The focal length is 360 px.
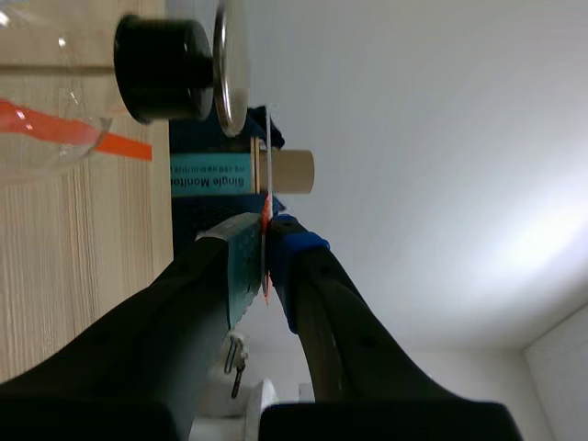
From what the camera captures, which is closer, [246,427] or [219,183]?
[219,183]

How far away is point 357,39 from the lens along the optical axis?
89.6cm

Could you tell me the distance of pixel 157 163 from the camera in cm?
45.3

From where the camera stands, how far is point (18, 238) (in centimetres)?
22.5

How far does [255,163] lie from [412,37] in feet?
1.924

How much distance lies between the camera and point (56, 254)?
0.857 feet

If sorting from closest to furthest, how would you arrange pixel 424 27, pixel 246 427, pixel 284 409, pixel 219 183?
1. pixel 284 409
2. pixel 219 183
3. pixel 424 27
4. pixel 246 427

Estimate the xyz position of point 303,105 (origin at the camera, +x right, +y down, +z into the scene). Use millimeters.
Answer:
(12, -328, 1037)

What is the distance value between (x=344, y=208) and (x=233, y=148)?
0.843m

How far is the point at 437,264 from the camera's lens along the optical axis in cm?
165.9

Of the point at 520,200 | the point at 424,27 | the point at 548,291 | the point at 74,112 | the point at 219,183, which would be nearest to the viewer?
the point at 74,112

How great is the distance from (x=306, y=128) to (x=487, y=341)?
2.063 metres

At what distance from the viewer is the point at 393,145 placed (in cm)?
114.3

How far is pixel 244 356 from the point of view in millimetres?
2277

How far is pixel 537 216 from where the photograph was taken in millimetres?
1382

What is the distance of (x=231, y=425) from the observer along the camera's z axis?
210.6 cm

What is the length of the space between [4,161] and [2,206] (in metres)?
0.038

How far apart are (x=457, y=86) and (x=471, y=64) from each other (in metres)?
0.066

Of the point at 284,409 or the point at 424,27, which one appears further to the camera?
the point at 424,27

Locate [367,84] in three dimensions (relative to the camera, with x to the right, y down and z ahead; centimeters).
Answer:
(18.8, -37.1, 98.6)

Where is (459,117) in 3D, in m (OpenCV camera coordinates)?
(0.475, -0.301, 1.058)

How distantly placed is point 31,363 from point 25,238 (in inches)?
3.30

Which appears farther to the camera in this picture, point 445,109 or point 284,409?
point 445,109
